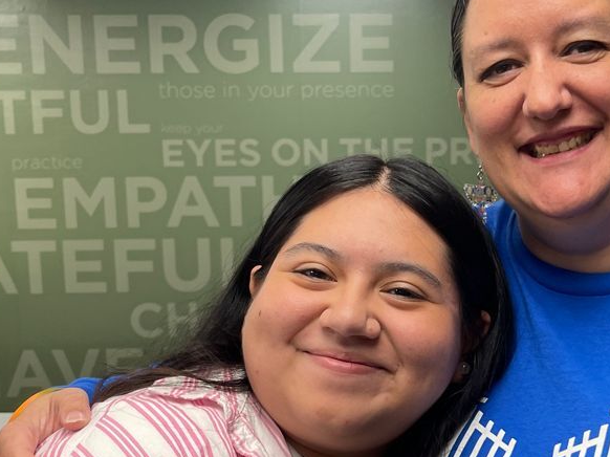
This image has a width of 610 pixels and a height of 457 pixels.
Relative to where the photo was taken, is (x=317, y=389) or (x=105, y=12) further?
(x=105, y=12)

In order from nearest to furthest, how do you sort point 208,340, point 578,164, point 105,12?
point 578,164 → point 208,340 → point 105,12

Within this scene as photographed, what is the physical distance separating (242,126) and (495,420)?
128 inches

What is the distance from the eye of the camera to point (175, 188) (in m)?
4.23

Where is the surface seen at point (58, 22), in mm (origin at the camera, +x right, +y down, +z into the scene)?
(-1123, -939, 4210)

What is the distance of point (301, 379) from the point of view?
1.07 m

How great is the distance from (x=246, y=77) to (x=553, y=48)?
10.5 ft

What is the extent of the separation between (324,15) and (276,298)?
3244 mm

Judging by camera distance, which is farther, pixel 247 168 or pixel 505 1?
pixel 247 168

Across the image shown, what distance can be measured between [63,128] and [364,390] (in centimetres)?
348

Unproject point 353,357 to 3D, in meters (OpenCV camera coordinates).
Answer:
(0.06, 0.16, 1.06)

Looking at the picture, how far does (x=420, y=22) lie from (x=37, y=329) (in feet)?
7.80

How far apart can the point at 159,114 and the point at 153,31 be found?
1.24 ft

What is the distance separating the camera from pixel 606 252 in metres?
1.09

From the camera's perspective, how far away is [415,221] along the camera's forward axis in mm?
1137

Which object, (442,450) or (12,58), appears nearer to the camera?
(442,450)

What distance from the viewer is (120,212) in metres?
4.26

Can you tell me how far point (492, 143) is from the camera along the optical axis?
1.14 m

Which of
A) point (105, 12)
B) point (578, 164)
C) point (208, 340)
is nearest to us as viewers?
point (578, 164)

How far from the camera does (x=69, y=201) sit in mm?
4267

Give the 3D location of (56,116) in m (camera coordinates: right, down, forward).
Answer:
(-1.16, -0.51, 4.25)

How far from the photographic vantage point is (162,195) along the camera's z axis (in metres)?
4.24

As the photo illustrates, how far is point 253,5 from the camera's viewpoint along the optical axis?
4.16 meters
